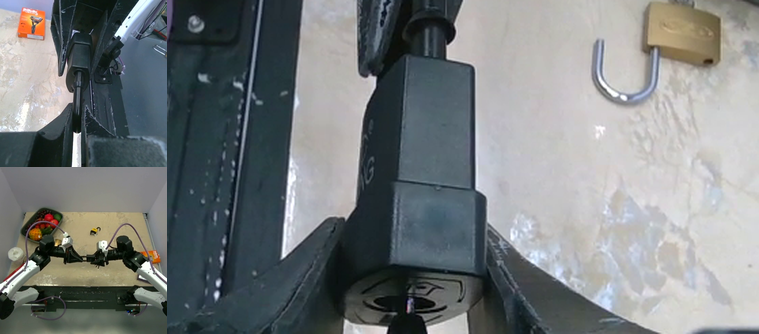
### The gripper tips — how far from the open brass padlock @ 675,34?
16.7 inches

